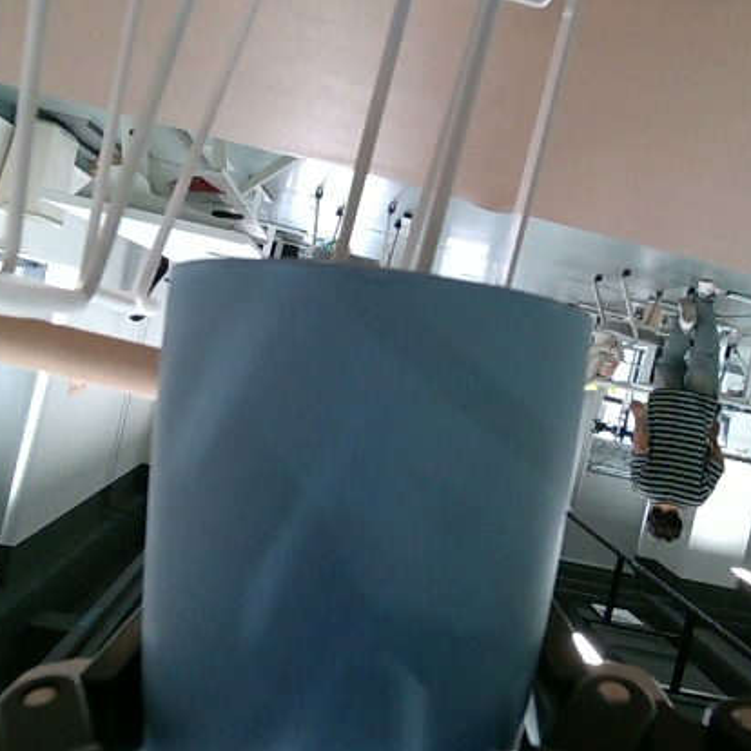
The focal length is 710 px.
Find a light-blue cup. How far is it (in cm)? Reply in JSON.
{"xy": [367, 427], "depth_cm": 9.6}
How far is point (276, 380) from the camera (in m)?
0.097
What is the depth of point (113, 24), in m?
0.402
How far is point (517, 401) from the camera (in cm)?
10.3
